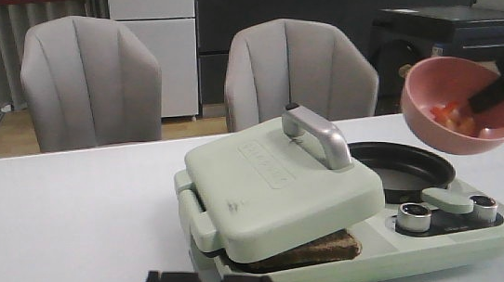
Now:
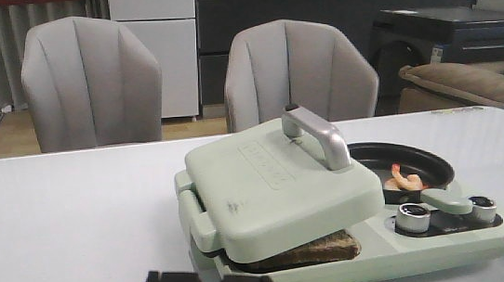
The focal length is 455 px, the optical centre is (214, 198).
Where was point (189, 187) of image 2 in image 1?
[189, 187]
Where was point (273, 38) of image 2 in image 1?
[273, 37]
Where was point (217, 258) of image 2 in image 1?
[217, 258]
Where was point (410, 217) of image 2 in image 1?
[411, 217]
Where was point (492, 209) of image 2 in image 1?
[493, 208]
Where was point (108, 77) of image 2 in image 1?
[107, 76]
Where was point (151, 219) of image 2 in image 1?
[150, 219]
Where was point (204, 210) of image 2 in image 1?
[204, 209]
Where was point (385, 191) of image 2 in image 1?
[386, 190]
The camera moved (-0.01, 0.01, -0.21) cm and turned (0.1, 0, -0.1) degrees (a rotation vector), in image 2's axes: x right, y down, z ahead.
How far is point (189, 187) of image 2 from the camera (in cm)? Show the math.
Match in image 1: (189, 187)
Lens distortion: small
With the camera's turn undone = (189, 187) rotated by (-0.1, 0, 0.1) degrees = (189, 188)
Parallax in y = 188 - 187 = 1 px, too small to triangulate
Estimated depth ≈ 56.8 cm
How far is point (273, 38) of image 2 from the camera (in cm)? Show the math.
Match in image 1: (273, 37)
Lens distortion: small
With the camera's turn undone = (273, 37) rotated by (-0.1, 0, 0.1) degrees = (273, 38)
Parallax in x = 273 - 273 = 0 px, too small to triangulate
Estimated depth ≈ 143.3 cm
